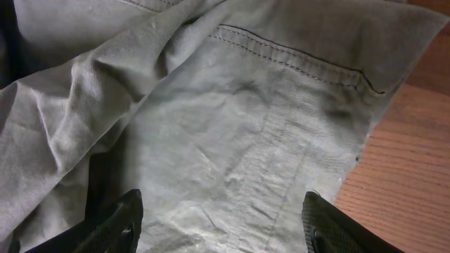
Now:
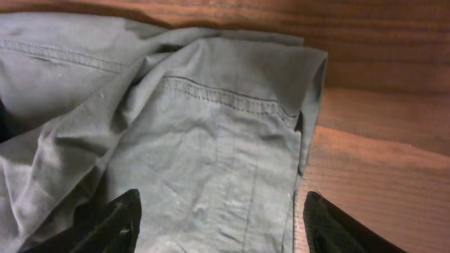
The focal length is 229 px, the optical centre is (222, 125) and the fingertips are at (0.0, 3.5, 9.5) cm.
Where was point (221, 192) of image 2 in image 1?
[260, 165]
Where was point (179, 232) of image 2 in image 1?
[207, 199]
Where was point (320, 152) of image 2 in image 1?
[400, 116]
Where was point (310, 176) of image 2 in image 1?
[381, 142]
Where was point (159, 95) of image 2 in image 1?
[209, 46]
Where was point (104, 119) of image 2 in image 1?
[150, 55]
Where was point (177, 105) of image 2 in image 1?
[228, 61]
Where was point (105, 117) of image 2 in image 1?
[152, 53]
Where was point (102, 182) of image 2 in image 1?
[122, 137]
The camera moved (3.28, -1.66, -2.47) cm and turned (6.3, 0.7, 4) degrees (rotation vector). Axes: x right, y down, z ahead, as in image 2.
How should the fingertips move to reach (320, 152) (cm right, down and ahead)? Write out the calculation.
Same point in image 1: (400, 116)
Lens distortion: small
Without the rotation = (400, 116) rotated by (-6.3, -0.7, -4) degrees = (395, 129)
Parallax in x = 395 − 320 = 75 px
Pixels from centre = 395 − 222 = 173 px
Depth = (focal length × move right − pixels from centre × move ahead) / parallax = (229 × 3.28 − 173 × (-2.47)) / 75 = (751.12 − (-427.31)) / 75 = 1178.43 / 75 = 15.7 cm
Right of the camera = (x − centre x) × depth / focal length = (320 − 222) × 15.7 / 229 = 6.7 cm
Down from the camera = (y − centre y) × depth / focal length = (152 − 125) × 15.7 / 229 = 1.9 cm
Offset = (right, down, depth) − fingertips = (6.7, 1.9, 15.7) − (0.0, 3.5, 9.5) = (6.7, -1.6, 6.2) cm
Between the fingers? no
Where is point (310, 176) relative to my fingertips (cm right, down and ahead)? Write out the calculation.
Same point in image 1: (381, 142)
Lens distortion: small
Without the rotation = (381, 142) rotated by (-6.3, -0.7, -4) degrees = (380, 156)
Parallax in x = 380 − 310 = 70 px
Pixels from centre = 380 − 222 = 158 px
Depth = (focal length × move right − pixels from centre × move ahead) / parallax = (229 × 3.28 − 158 × (-2.47)) / 70 = (751.12 − (-390.26)) / 70 = 1141.38 / 70 = 16.3 cm
Right of the camera = (x − centre x) × depth / focal length = (310 − 222) × 16.3 / 229 = 6.3 cm
Down from the camera = (y − centre y) × depth / focal length = (176 − 125) × 16.3 / 229 = 3.6 cm
Offset = (right, down, depth) − fingertips = (6.3, 3.6, 16.3) − (0.0, 3.5, 9.5) = (6.3, 0.1, 6.8) cm
Between the fingers? no
